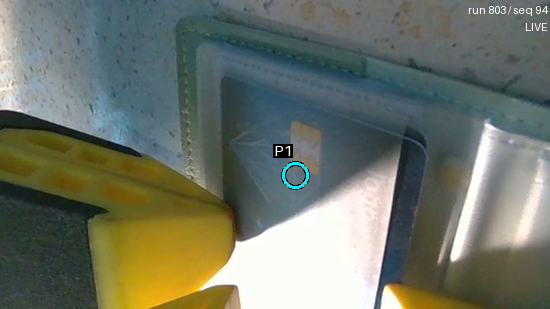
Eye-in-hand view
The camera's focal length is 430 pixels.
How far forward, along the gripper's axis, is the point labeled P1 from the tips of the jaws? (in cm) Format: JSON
{"value_cm": 1.9}

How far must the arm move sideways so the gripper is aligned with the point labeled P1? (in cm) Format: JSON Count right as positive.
{"right_cm": -0.4}

